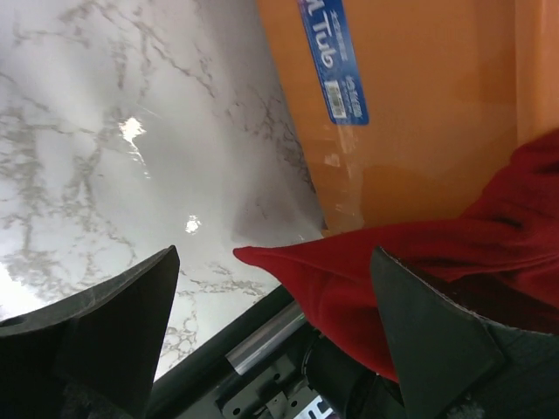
Should the TCP slide left or right to align with the red cloth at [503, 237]? Answer: right
What's the distance from my viewpoint to the red cloth in centimeters? Answer: 10.1
